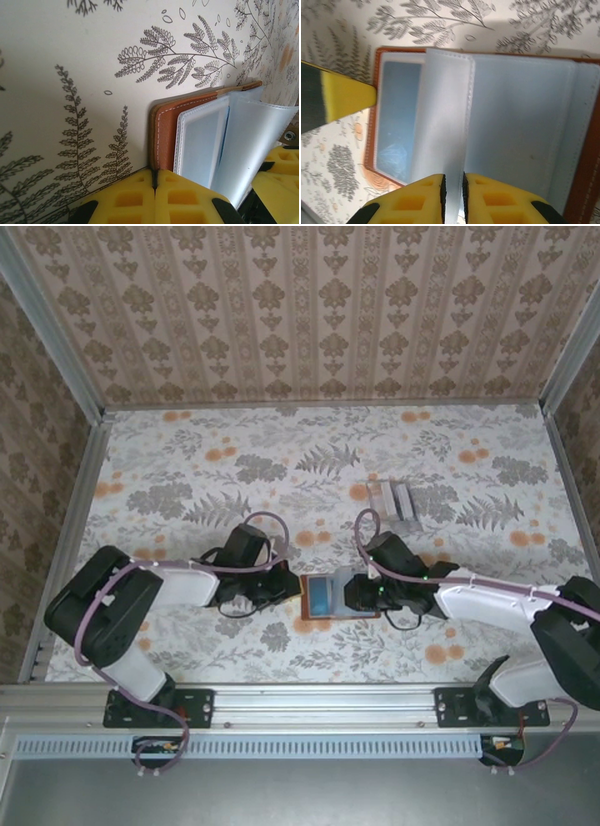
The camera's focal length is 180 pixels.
Gripper vs the leather cover at pixel (164, 135) in the camera picture: move up or move down to point straight at it? up
Compute the depth of the leather cover at pixel (164, 135) in camera coordinates. 0.087m
what sideways move puts the gripper in line with the leather cover at pixel (164, 135)? right: 0.005m
